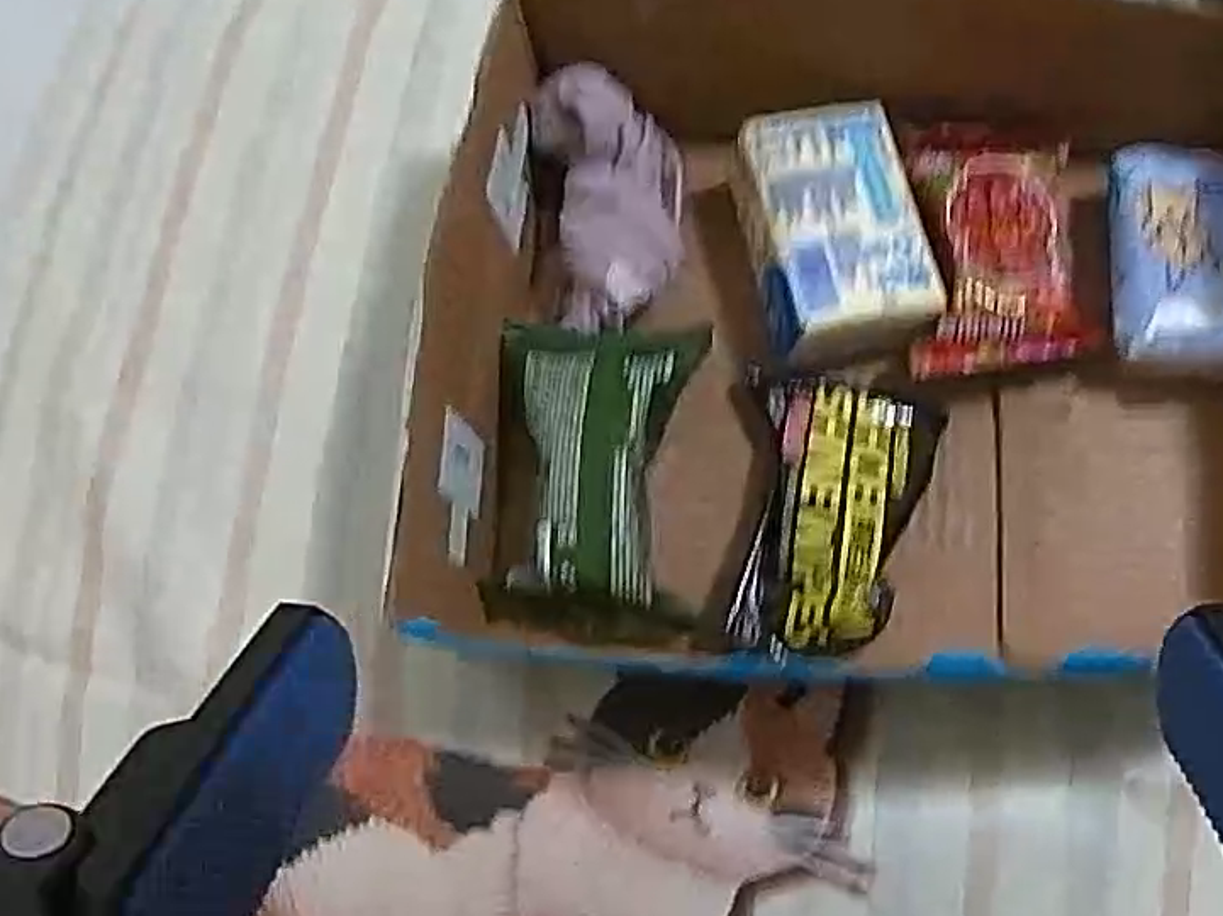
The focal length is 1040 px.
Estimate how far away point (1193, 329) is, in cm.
39.4
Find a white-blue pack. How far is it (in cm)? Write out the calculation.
Location: (842, 226)
Opposite edges: (810, 109), (868, 358)
Apparent span = √((868 - 810)² + (358 - 109)²) = 256 px
Actual span ≈ 10.3 cm
Depth = focal length · actual span / apparent span = 1040 · 10.3 / 256 = 41.8 cm
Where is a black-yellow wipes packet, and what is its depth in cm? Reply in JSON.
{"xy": [830, 511], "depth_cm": 37.0}
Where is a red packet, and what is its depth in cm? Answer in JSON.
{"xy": [999, 248], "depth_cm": 41.0}
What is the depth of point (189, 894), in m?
0.07
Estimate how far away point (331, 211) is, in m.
0.46
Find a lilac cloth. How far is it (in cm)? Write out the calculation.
Location: (609, 197)
Opposite edges: (593, 64), (631, 319)
Apparent span = √((631 - 593)² + (319 - 64)²) = 258 px
Actual span ≈ 10.4 cm
Depth = focal length · actual span / apparent span = 1040 · 10.4 / 258 = 41.9 cm
